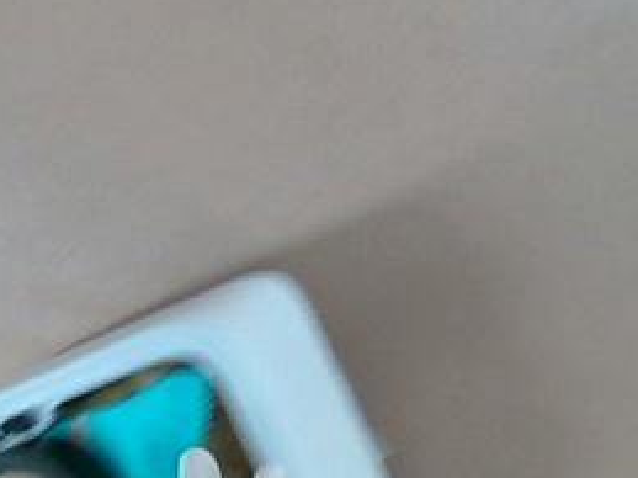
Point to the bin, then give the depth in cm. (Use NOT_FOUND if it's out of view.)
Answer: (336, 412), 34 centimeters
